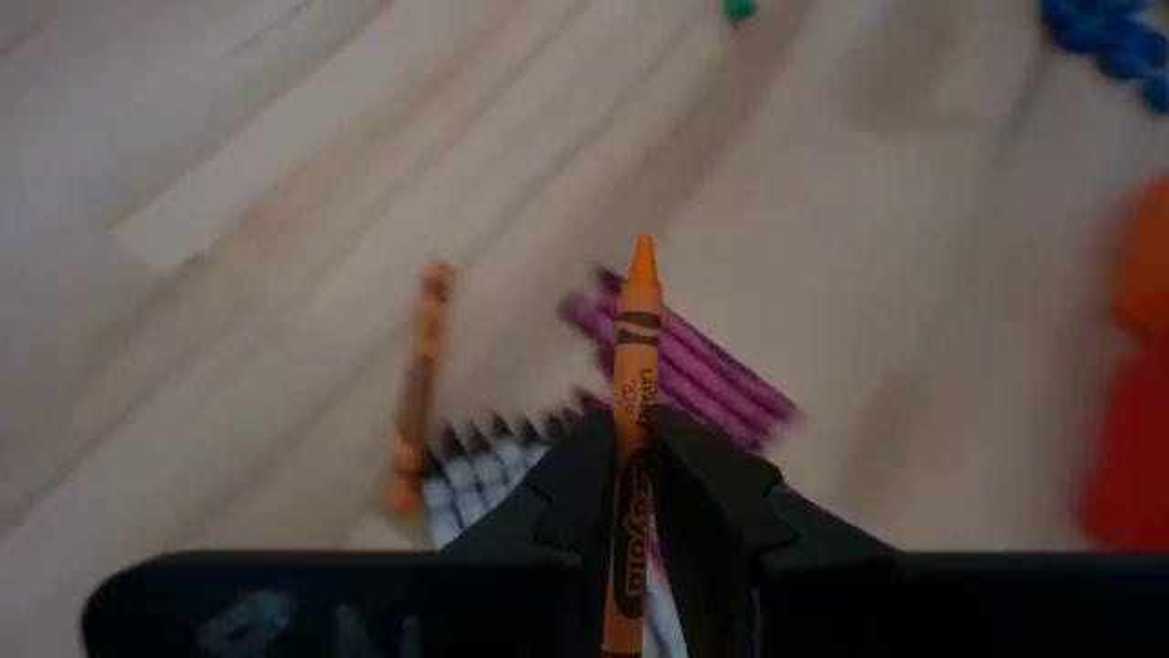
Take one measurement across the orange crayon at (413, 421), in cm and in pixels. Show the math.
Physical span ≈ 8.4 cm
Edge pixels: (400, 513), (436, 262)
Apparent span = √((436 − 400)² + (513 − 262)²) = 254 px
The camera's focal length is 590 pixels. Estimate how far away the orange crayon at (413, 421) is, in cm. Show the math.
Distance = focal length × physical span / apparent span = 590 × 8.4 / 254 = 19.5 cm
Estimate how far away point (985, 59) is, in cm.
32.2
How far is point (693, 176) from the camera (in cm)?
24.9
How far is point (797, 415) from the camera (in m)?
0.23
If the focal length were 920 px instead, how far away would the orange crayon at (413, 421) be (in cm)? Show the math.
Distance = focal length × physical span / apparent span = 920 × 8.4 / 254 = 30.4 cm
